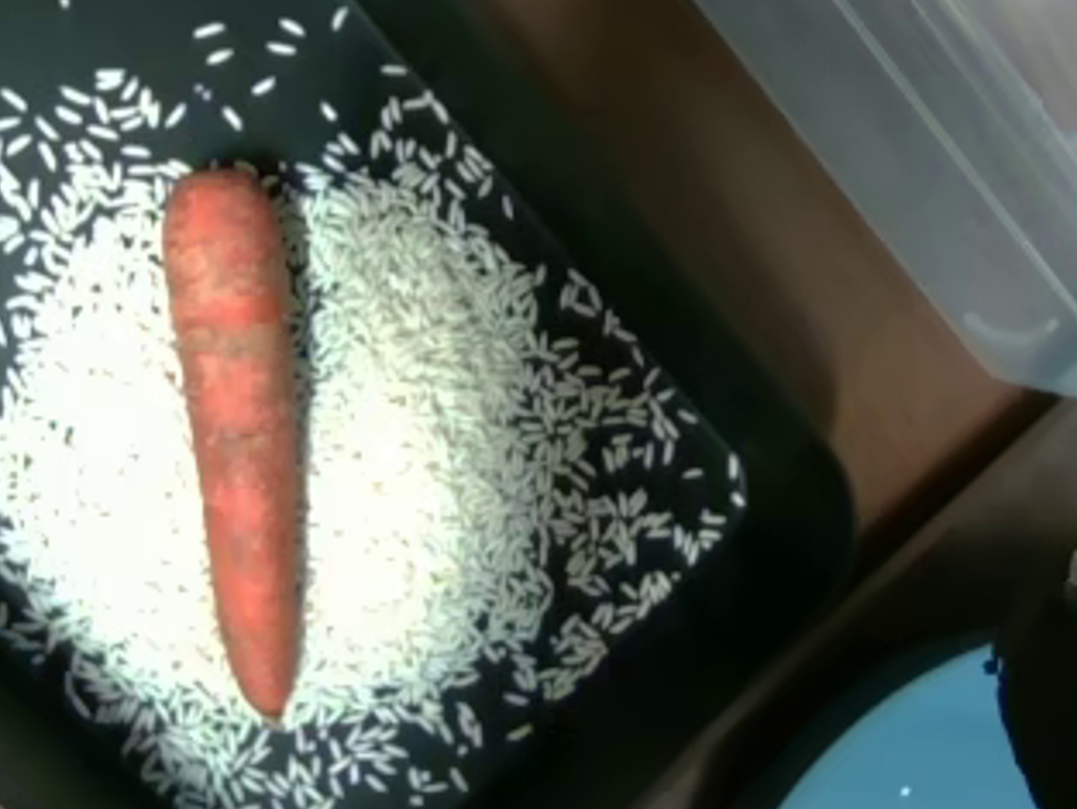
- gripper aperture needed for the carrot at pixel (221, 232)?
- 2.4cm
